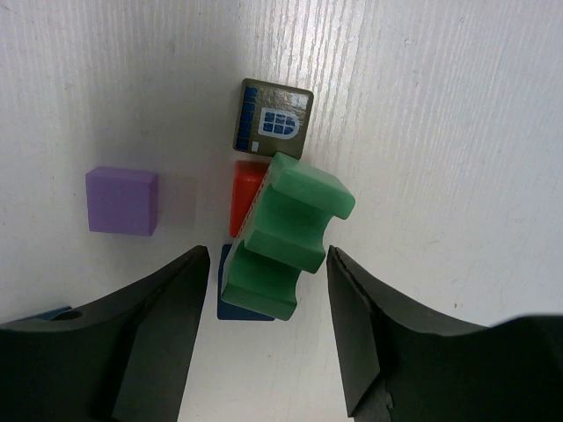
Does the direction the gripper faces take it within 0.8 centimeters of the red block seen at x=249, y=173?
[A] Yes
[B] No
B
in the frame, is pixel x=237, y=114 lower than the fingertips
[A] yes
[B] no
B
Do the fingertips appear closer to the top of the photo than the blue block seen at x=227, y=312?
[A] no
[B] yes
B
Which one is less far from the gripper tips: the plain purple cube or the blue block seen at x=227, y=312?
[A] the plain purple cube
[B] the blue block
B
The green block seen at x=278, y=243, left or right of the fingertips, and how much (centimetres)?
right 0.5 centimeters
